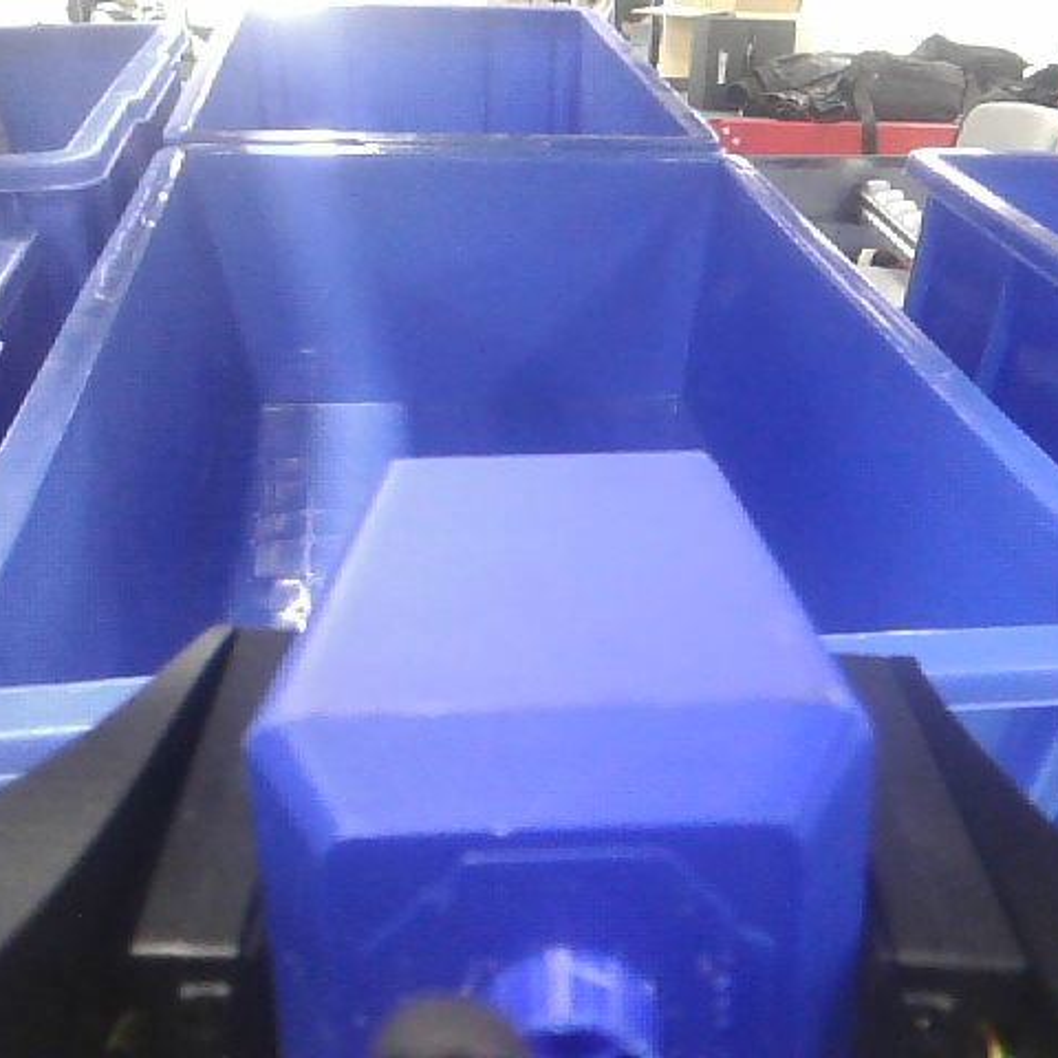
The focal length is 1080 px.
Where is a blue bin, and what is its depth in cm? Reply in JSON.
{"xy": [448, 76], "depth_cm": 108.4}
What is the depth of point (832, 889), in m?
0.071
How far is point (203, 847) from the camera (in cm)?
8.5
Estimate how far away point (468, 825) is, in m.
0.065
